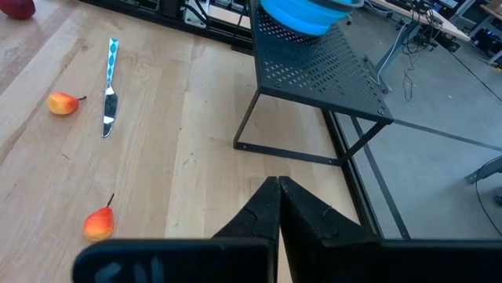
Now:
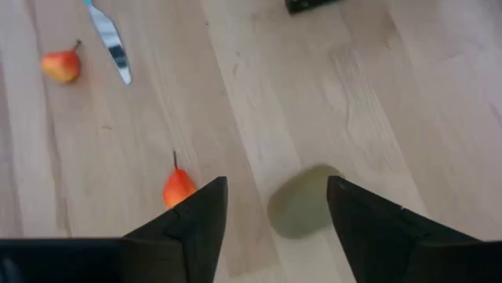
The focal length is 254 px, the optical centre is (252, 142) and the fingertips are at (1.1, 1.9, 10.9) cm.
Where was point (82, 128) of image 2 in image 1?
[44, 148]
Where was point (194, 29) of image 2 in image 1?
[170, 128]
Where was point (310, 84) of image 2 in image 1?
[230, 192]
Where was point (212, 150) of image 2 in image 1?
[142, 206]
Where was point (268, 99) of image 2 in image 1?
[199, 189]
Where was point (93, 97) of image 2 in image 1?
[70, 133]
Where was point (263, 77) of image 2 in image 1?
[202, 174]
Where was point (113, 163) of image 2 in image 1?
[51, 183]
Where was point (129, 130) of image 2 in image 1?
[83, 167]
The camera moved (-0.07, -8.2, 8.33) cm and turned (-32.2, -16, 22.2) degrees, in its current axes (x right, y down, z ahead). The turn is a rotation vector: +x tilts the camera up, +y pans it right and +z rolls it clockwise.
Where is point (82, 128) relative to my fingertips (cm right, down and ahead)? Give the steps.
Match in image 1: (44, 148)
Lens distortion: small
With the camera's turn undone = (44, 148) rotated by (32.2, 16, -22.2) degrees = (123, 70)
Parallax in y = 70 - 128 = -58 px
Pixels from centre = 70 - 142 = -72 px
Depth = (focal length * move down - pixels from centre * move ahead) / parallax = (254 * (-8.2) - (-72) * 8.33) / (-58) = (-2082.8 - (-599.76)) / (-58) = -1483.04 / (-58) = 25.6 cm
Right of the camera = (x - centre x) * depth / focal length = (82 - 252) * 25.6 / 254 = -17.1 cm
Down from the camera = (y - centre y) * depth / focal length = (128 - 142) * 25.6 / 254 = -1.4 cm
From the fingertips = (right, down, depth) - fingertips = (-17.1, -1.4, 25.6) - (1.1, 1.9, 10.9) = (-18.2, -3.3, 14.7) cm
Between the fingers? no
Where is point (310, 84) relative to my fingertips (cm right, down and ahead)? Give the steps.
Match in image 1: (230, 192)
Lens distortion: small
With the camera's turn undone = (230, 192) rotated by (32.2, 16, -22.2) degrees = (295, 37)
Parallax in y = 37 - 84 = -47 px
Pixels from centre = 37 - 142 = -105 px
Depth = (focal length * move down - pixels from centre * move ahead) / parallax = (254 * (-8.2) - (-105) * 8.33) / (-47) = (-2082.8 - (-874.65)) / (-47) = -1208.15 / (-47) = 25.7 cm
Right of the camera = (x - centre x) * depth / focal length = (310 - 252) * 25.7 / 254 = 5.9 cm
Down from the camera = (y - centre y) * depth / focal length = (84 - 142) * 25.7 / 254 = -5.9 cm
From the fingertips = (right, down, depth) - fingertips = (5.9, -5.9, 25.7) - (1.1, 1.9, 10.9) = (4.8, -7.8, 14.8) cm
Between the fingers? no
